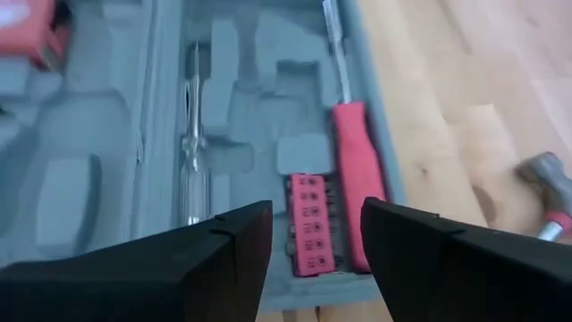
Of the two, the pink handle at pixel (362, 179) and the hammer, the farther is the hammer.
A grasp on the red bit holder at pixel (315, 264) requires a jaw opening of about 0.7 in.
Based on the photo, the length of the red bit holder at pixel (315, 264) is estimated at 1.9 in.
From the lens, the red bit holder at pixel (315, 264) is about 5.3 in away.
